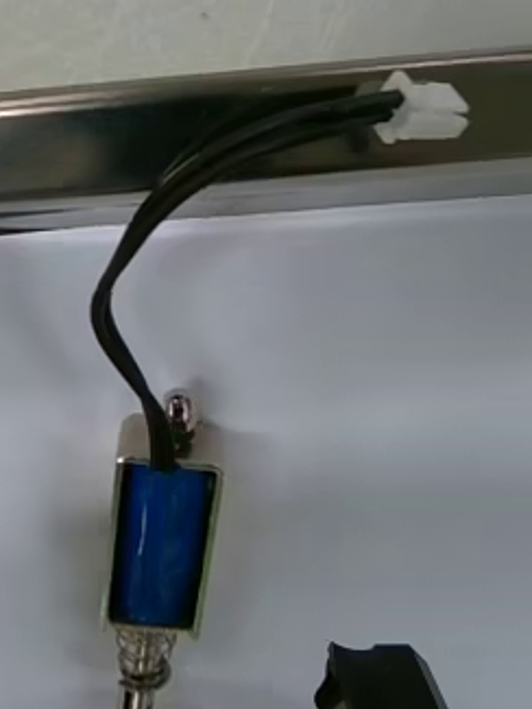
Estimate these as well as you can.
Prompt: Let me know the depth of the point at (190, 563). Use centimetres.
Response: 13.0

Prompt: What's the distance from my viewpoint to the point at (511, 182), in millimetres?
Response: 128

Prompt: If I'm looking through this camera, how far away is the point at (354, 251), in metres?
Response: 0.131

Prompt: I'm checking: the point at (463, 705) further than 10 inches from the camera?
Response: no

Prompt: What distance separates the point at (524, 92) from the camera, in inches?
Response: 3.7

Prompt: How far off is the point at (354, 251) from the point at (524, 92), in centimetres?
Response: 4.2

